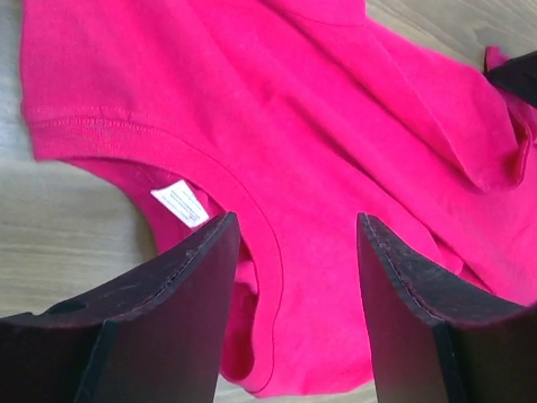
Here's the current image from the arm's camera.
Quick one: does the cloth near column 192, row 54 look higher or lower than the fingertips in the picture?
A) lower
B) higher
B
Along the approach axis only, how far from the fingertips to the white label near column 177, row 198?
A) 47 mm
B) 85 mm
A
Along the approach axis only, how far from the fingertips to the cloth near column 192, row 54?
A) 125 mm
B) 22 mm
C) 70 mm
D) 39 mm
A
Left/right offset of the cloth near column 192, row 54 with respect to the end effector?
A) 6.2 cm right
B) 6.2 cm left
B
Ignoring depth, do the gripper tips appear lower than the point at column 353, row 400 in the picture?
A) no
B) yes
A
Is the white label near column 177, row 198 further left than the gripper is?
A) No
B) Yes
B
